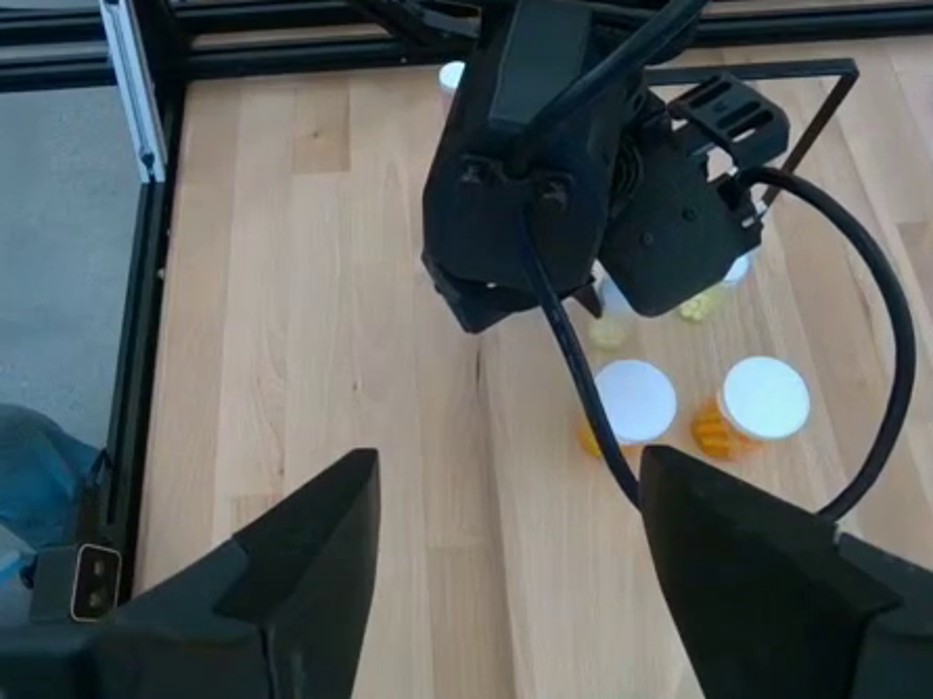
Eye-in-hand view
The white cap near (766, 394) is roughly 1.8 in across.
